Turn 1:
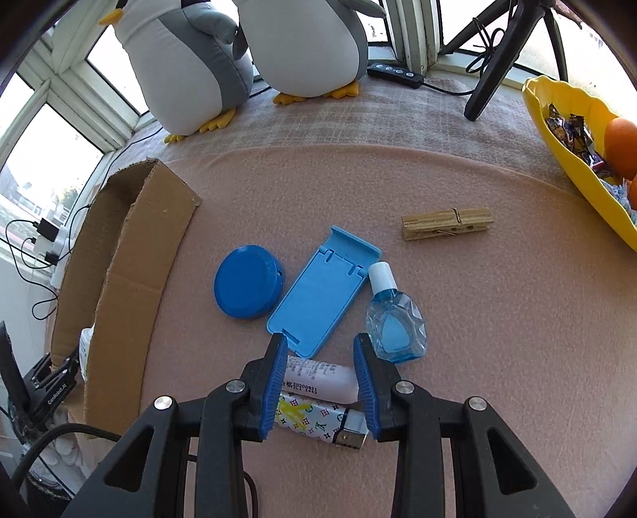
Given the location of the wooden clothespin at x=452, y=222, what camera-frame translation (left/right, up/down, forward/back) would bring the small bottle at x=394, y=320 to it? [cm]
4.0 centimeters right, then 5.4 centimeters up, then 0.7 centimeters forward.
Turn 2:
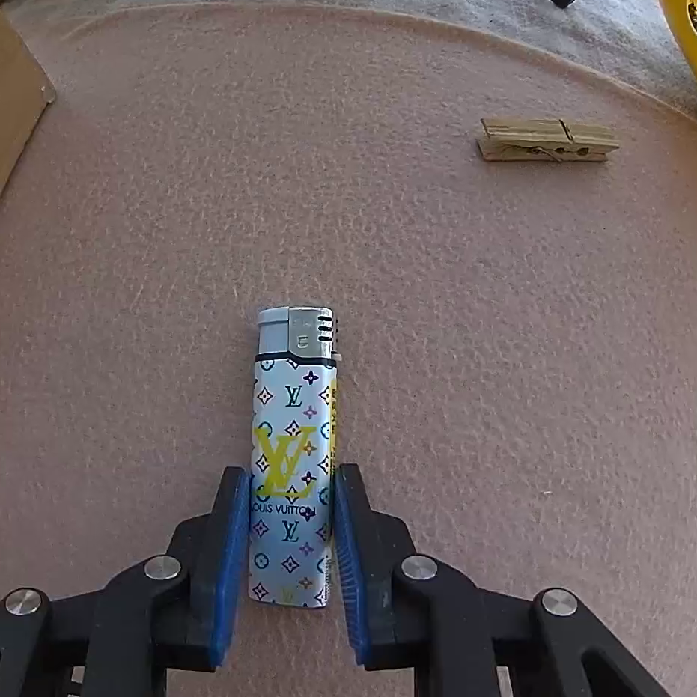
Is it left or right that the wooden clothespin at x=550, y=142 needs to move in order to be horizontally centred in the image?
Left.
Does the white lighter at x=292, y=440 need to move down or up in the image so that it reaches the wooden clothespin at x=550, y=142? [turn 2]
Up.
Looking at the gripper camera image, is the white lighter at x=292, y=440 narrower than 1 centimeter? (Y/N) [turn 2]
N.
